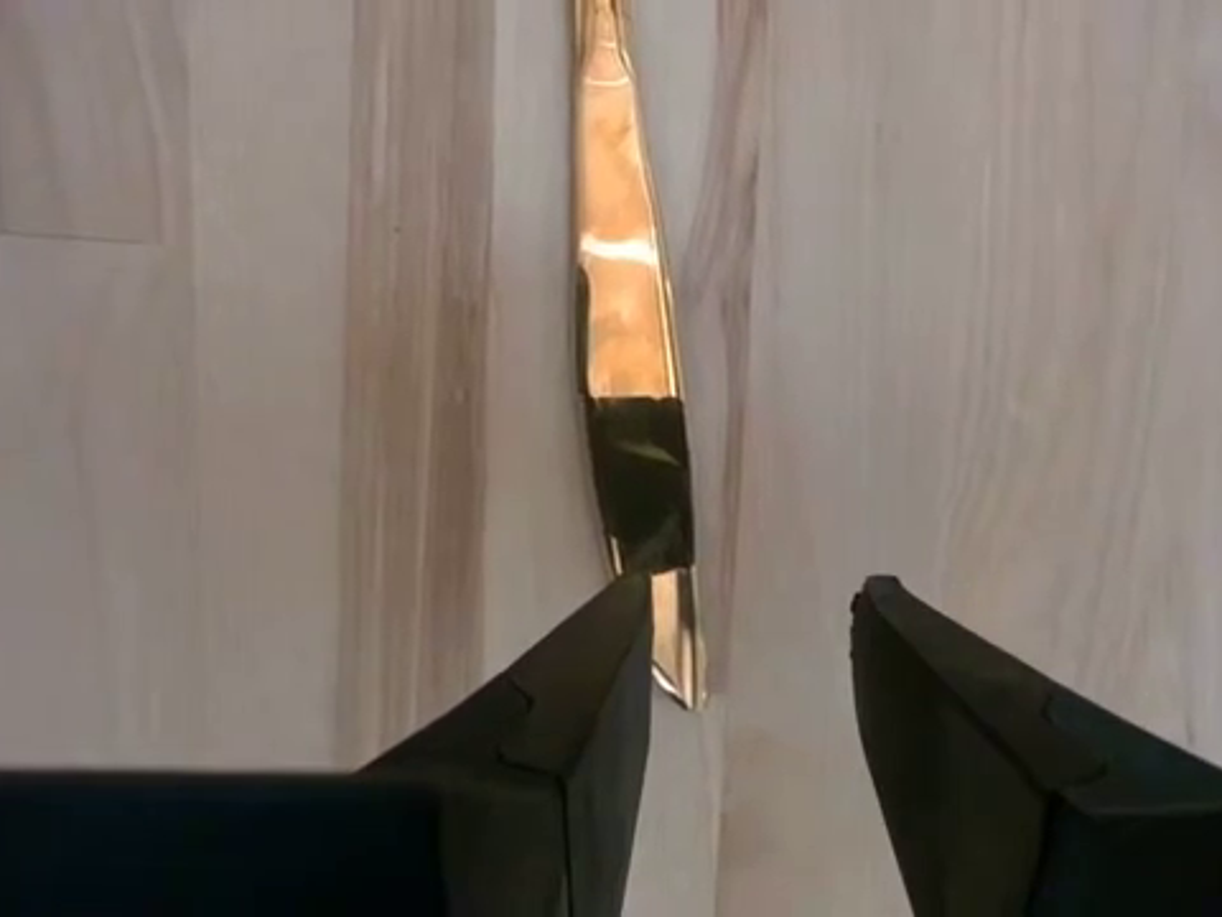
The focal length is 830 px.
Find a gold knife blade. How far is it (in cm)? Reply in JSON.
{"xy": [630, 332], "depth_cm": 14.7}
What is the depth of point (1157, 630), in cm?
18.5
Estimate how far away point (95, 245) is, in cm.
12.7
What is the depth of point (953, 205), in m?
0.161
